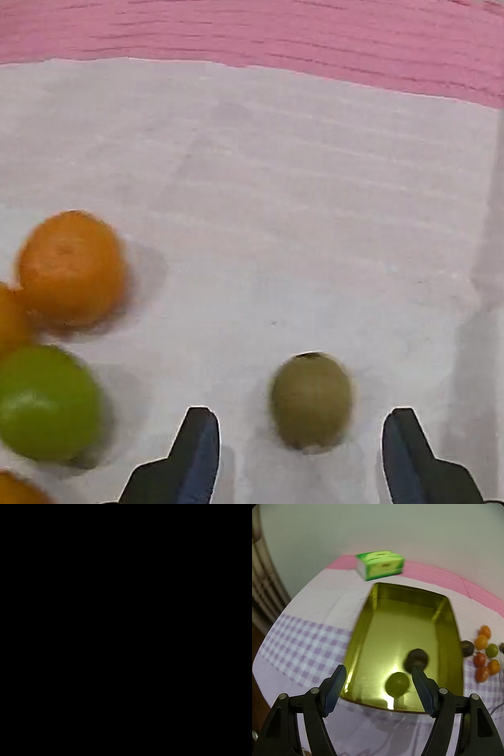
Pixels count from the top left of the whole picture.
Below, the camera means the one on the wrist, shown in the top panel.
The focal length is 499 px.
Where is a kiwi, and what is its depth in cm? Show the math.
Position in the image: (311, 399)
Endpoints: (311, 352), (311, 452)
Apparent span = 452 − 352 = 100 px
Real span ≈ 2.8 cm
Distance from the camera = focal length × real span ÷ apparent span = 499 × 2.8 ÷ 100 = 14.0 cm
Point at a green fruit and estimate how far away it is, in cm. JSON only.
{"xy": [43, 402], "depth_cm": 12.2}
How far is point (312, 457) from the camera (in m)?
0.141
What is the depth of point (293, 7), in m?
0.302
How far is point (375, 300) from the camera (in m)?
0.170
